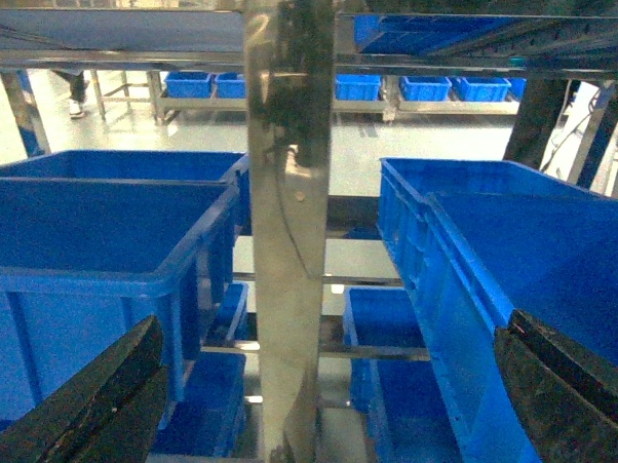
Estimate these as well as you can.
**How far is the big deep blue bin at (30, 282) from my fingertips?
1. 56.8 centimetres
2. 32.6 centimetres
3. 18.7 centimetres
4. 99.0 centimetres**
2.

